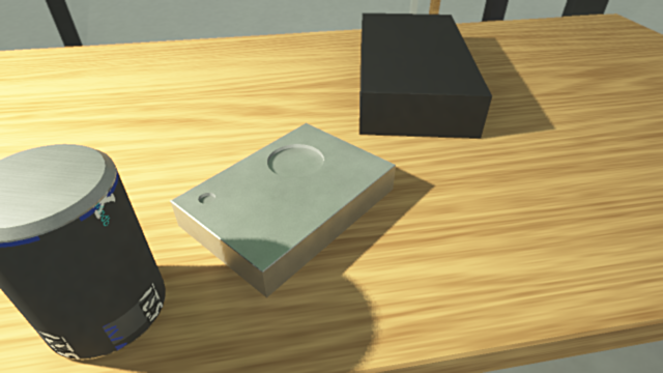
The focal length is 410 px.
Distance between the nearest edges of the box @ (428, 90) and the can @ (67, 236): 23.9 cm
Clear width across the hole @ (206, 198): 1.3 cm
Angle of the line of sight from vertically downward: 50°
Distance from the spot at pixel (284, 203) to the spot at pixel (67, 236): 15.0 cm
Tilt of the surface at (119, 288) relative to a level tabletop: 90°
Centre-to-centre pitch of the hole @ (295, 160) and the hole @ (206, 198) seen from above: 8.2 cm
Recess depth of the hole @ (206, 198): 0.3 cm
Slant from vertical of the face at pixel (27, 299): 0°
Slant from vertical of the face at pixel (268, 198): 90°
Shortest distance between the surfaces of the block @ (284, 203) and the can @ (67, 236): 3.8 cm
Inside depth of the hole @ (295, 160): 0.4 cm
